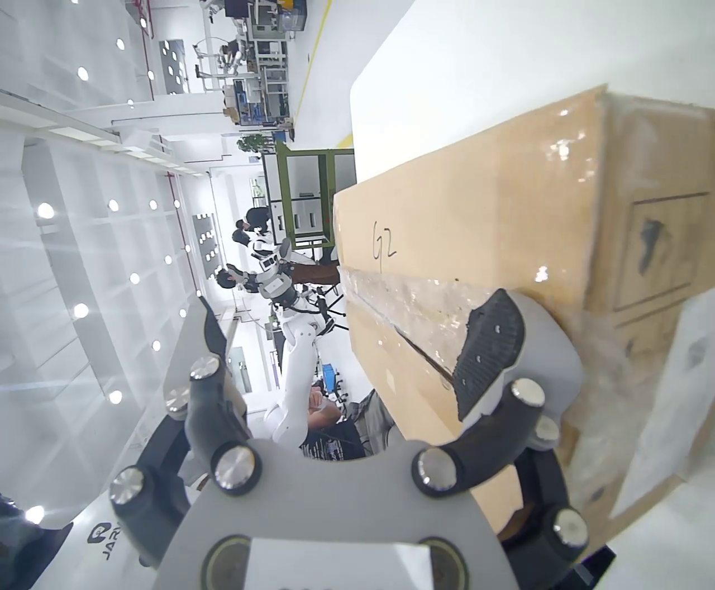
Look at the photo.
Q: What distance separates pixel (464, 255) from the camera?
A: About 0.119 metres.
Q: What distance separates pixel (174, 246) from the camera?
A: About 6.069 metres.
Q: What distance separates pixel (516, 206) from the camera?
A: About 0.088 metres.
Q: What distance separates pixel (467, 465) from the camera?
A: About 0.055 metres.
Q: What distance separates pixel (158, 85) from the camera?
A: About 5.340 metres.
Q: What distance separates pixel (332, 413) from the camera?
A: About 1.110 metres.
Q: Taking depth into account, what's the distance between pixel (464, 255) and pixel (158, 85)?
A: About 7.916 metres.
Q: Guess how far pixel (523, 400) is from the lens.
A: About 0.063 metres.
